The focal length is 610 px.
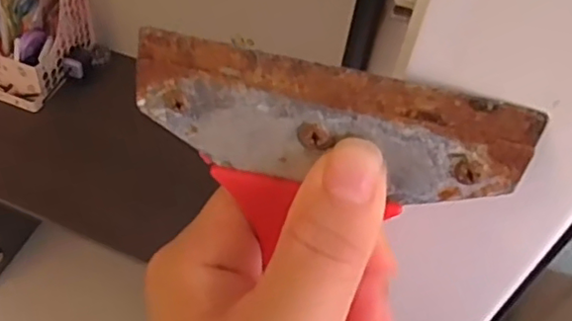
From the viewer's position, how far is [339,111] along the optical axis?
0.156 meters

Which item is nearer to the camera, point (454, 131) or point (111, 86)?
point (454, 131)

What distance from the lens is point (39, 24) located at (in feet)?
4.562

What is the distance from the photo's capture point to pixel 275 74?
0.155 m

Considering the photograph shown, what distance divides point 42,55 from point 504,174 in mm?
1434

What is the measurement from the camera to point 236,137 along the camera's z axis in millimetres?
166

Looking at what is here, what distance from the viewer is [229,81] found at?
0.157 meters

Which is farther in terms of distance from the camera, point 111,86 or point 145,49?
point 111,86

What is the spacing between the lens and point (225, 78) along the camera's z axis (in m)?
0.157

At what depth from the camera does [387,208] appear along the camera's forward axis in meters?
0.163

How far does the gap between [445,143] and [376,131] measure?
1.6 cm

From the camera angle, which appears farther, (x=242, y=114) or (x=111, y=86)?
(x=111, y=86)

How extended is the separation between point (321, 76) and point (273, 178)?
0.032 meters

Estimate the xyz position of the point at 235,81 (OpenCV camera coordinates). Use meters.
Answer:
(-0.014, -0.020, 0.157)

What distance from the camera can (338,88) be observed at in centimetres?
15.4

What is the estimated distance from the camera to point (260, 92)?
157mm

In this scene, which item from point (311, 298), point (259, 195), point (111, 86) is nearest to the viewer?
point (311, 298)

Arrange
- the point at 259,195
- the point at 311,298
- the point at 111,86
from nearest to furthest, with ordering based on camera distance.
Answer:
the point at 311,298 < the point at 259,195 < the point at 111,86

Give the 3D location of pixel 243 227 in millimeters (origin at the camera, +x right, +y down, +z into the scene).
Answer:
(-13, 19, 176)

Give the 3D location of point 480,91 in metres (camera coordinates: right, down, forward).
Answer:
(0.042, -0.016, 0.149)

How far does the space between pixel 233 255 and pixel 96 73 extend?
58.76 inches
